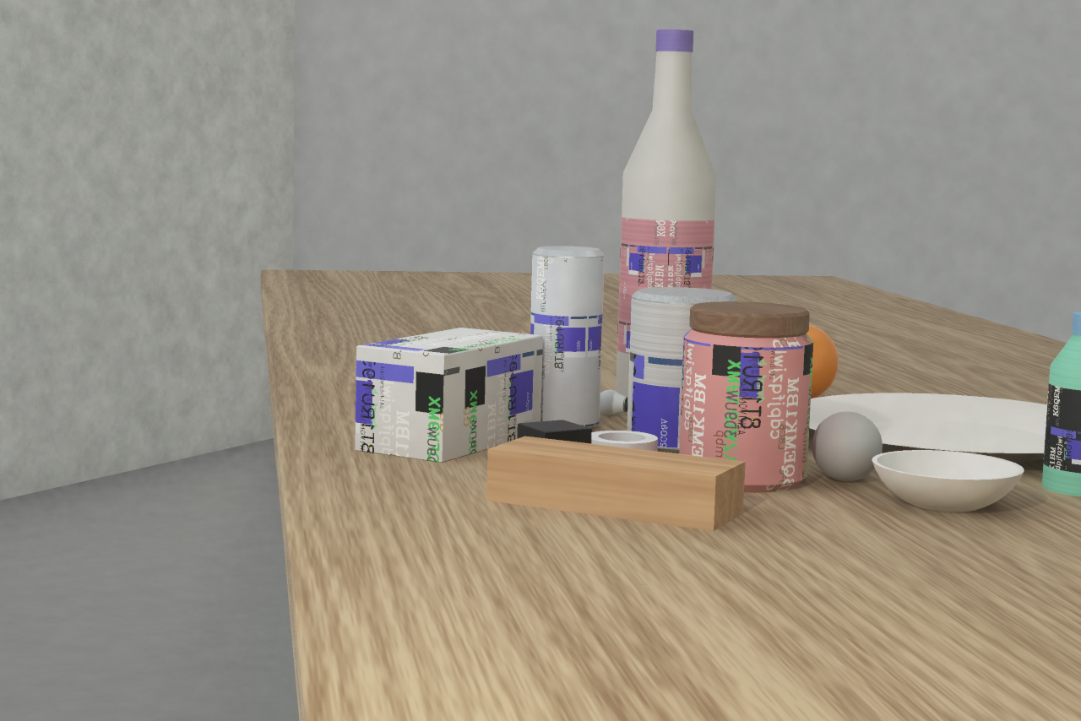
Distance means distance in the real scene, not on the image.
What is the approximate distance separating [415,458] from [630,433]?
0.478 feet

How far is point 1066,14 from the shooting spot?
3.831 meters

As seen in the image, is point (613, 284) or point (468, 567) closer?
point (468, 567)

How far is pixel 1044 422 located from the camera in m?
1.321

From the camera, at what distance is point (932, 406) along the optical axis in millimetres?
1373

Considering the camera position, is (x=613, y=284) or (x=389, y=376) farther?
(x=613, y=284)

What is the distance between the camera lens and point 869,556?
935mm

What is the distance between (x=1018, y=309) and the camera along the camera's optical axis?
395.4 cm

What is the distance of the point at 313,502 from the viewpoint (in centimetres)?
102.8

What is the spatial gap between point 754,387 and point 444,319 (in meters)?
0.917

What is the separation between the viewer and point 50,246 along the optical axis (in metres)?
4.184

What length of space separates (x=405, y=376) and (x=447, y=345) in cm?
4.4

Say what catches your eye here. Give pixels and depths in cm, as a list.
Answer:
- bowl (947, 489): 102.6 cm
- block (616, 482): 100.7 cm

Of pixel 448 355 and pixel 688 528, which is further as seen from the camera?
pixel 448 355

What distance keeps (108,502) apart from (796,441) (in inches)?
128.84

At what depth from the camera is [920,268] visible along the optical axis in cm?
406.0

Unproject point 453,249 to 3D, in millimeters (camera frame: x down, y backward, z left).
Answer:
(-301, -4713, 237)

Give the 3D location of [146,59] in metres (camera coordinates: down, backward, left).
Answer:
(-0.763, -4.406, 0.998)
